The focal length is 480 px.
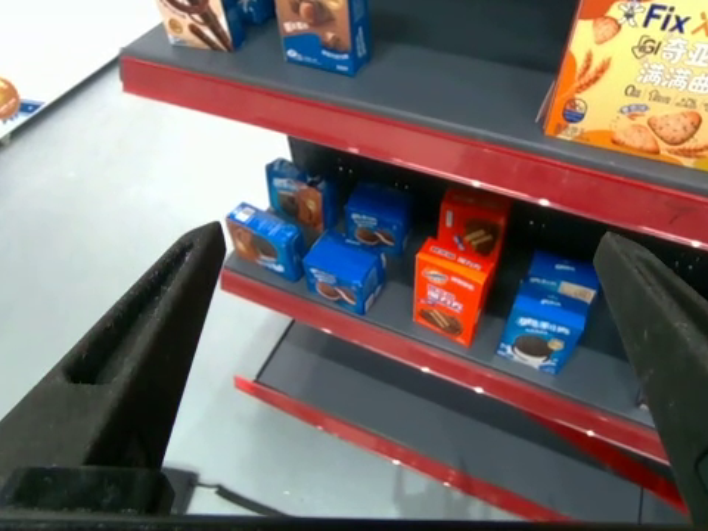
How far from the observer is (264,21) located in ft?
2.042

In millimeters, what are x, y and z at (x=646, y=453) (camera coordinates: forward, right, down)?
(708, 427, 275)

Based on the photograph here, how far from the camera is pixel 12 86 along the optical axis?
2.067 metres

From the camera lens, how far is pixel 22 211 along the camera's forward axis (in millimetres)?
1845

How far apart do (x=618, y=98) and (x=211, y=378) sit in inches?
45.43

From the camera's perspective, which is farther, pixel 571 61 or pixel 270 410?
pixel 270 410

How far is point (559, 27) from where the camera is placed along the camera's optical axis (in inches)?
22.91

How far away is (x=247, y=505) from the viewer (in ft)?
3.560

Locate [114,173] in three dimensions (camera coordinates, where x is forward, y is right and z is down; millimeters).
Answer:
(1941, -922, -352)

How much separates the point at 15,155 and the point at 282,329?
1.489 m

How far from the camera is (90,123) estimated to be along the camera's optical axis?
2137 mm

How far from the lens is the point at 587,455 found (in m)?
1.066

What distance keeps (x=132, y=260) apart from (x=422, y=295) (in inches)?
49.01

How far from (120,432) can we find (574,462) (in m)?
1.177

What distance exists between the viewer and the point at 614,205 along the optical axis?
1.408 feet

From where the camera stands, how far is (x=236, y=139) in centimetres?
202.2

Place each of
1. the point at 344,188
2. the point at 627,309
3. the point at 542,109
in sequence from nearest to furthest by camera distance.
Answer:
the point at 627,309 < the point at 542,109 < the point at 344,188

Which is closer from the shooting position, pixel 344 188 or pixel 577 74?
pixel 577 74

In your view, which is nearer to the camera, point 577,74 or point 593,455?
point 577,74

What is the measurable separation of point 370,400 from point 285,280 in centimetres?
43.5

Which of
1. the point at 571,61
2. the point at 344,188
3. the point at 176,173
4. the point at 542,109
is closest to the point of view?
the point at 571,61

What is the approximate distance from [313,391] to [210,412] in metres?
0.271

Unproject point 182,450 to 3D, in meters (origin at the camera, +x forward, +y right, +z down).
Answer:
(1.185, -0.409, 0.441)
